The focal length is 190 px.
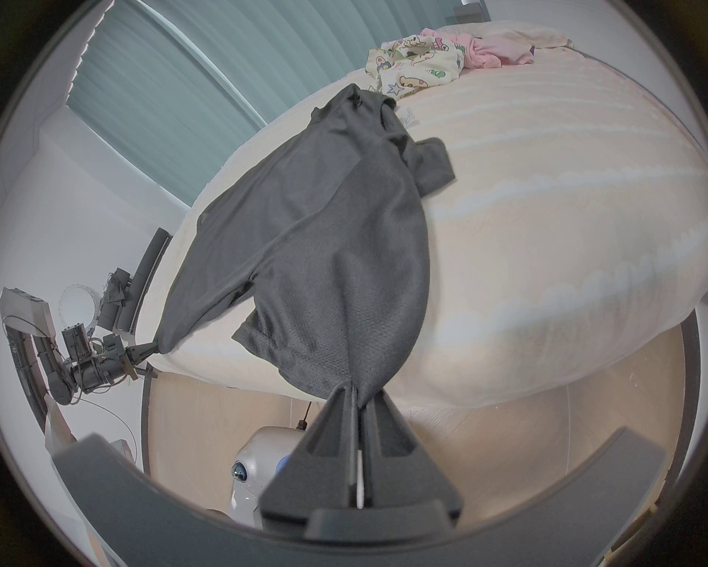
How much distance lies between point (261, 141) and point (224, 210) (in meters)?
0.539

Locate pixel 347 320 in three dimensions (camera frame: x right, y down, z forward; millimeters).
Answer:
(-3, 20, 105)

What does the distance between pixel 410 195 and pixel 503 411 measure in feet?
1.684

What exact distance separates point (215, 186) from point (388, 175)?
0.967 m

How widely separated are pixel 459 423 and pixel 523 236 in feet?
1.561

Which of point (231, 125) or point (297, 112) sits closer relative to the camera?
point (297, 112)

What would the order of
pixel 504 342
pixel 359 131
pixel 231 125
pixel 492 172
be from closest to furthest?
pixel 504 342, pixel 492 172, pixel 359 131, pixel 231 125

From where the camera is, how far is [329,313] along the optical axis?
11.6 centimetres

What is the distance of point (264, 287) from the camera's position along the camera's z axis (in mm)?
145

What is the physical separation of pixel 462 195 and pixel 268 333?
17.0 cm

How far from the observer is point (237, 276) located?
17.1cm

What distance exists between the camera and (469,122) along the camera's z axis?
0.482ft

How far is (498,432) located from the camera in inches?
11.98

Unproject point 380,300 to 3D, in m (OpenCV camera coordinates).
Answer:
(0.013, 0.008, 0.095)

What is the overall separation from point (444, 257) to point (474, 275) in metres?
0.020

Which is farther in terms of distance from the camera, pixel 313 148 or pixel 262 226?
pixel 313 148

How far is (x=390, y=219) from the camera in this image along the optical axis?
112 mm

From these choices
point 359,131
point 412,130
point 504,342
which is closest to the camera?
point 504,342

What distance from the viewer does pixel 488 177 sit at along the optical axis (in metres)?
0.112

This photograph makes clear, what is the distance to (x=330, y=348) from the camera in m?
0.109

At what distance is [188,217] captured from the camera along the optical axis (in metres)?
0.784

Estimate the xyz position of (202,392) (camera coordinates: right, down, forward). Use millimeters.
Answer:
(-854, 615, 819)
